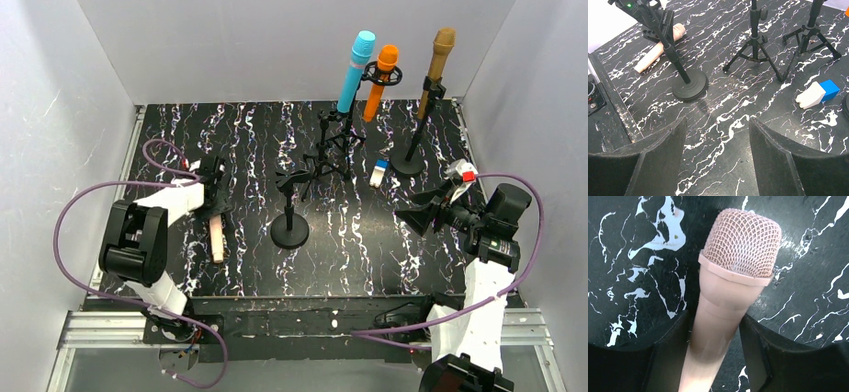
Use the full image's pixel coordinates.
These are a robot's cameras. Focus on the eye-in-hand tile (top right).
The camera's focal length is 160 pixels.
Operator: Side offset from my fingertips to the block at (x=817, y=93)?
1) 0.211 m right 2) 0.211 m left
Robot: 1
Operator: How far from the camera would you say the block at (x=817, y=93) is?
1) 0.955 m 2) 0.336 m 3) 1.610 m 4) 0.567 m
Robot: 2
